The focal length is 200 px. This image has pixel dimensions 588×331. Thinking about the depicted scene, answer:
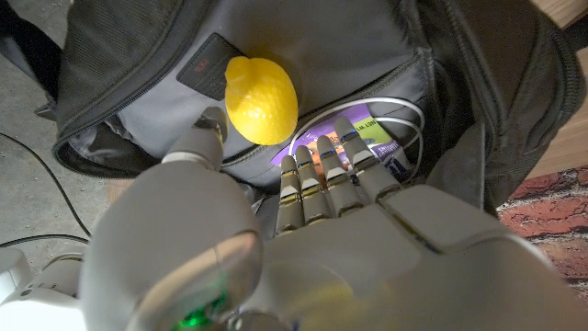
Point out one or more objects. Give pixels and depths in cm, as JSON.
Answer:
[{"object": "lemon", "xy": [262, 99], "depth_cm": 15.2}]

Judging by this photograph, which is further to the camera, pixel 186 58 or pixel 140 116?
pixel 140 116

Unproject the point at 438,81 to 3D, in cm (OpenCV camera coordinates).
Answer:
(12.9, -7.1, 17.6)

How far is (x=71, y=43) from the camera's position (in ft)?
0.431

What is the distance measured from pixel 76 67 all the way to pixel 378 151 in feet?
0.911

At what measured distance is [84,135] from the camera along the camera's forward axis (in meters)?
0.174

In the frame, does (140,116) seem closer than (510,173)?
Yes

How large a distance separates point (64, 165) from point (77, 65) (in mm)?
79

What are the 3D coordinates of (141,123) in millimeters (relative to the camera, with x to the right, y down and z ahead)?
(-147, -43, 203)

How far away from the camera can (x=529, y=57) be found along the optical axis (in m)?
0.113

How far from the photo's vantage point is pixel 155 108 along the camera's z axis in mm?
190

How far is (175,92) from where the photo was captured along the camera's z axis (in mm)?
179

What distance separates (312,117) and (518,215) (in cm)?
50.3

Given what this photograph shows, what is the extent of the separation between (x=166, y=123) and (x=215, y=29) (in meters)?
0.104

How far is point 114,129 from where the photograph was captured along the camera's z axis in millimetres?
206

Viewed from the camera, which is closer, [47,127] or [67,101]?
[67,101]

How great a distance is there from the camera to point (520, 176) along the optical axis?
0.218 meters

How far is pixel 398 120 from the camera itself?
214 millimetres
